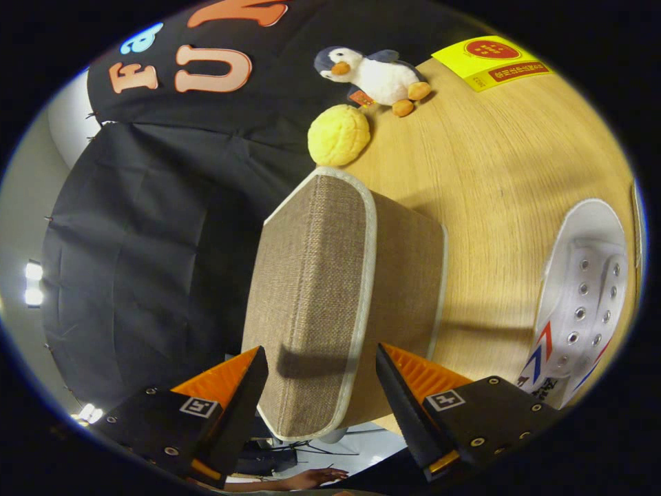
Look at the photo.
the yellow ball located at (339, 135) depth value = 431 mm.
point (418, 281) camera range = 213 mm.
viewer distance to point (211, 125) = 823 mm.
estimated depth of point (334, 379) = 139 mm.
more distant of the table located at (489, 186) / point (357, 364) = The table located at (489, 186).
